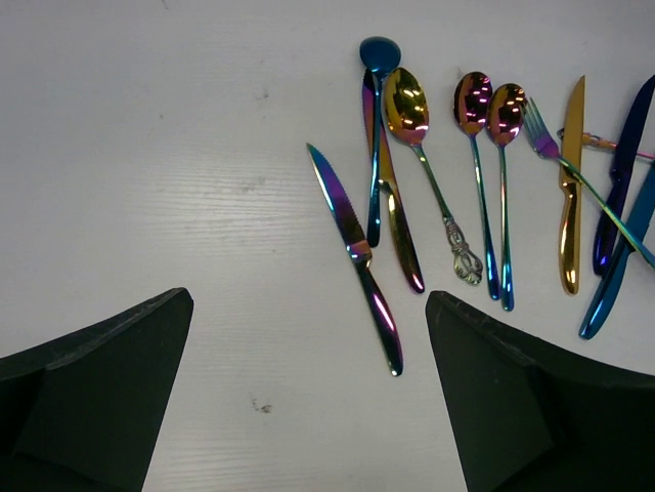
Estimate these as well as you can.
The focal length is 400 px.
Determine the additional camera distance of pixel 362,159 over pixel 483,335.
approximately 26.6 centimeters

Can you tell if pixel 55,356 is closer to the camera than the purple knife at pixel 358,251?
yes

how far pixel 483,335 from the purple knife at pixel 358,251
approximately 25.1 centimeters

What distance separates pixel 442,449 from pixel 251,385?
approximately 16.7 centimeters

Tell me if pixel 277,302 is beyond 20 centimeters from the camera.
yes

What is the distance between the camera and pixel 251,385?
approximately 32.6 centimeters

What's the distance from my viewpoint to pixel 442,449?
approximately 33.0 centimeters

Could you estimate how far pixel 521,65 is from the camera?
approximately 39.4 centimeters

